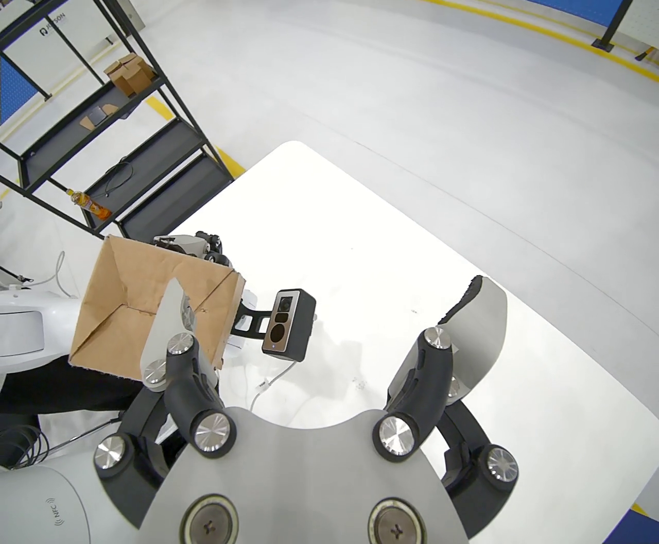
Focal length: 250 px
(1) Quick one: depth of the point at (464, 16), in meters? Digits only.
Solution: 1.843
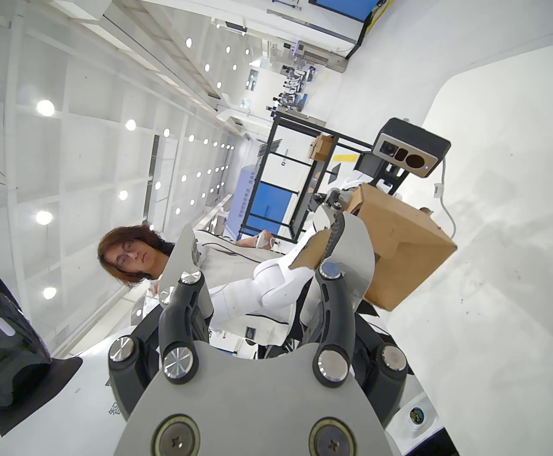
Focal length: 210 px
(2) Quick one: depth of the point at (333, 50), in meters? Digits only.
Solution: 3.677
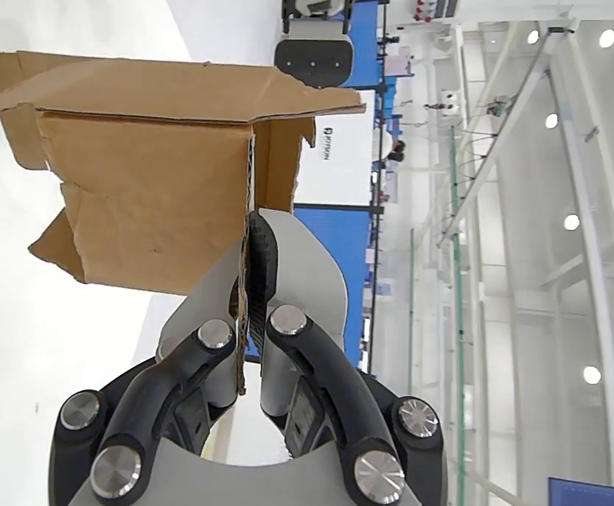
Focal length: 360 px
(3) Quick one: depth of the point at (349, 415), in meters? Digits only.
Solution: 0.068
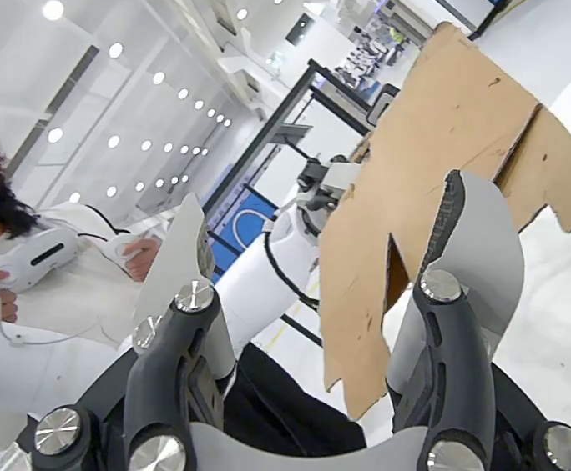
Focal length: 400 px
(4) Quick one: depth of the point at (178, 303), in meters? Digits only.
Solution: 0.090
